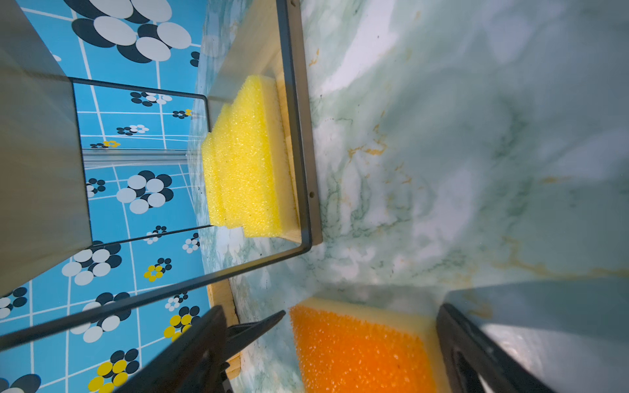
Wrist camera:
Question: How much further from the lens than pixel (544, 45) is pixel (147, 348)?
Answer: 57.2 cm, approximately.

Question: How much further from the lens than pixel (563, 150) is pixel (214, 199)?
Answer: 22.7 cm, approximately.

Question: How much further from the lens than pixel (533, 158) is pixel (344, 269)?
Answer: 7.8 cm, approximately.

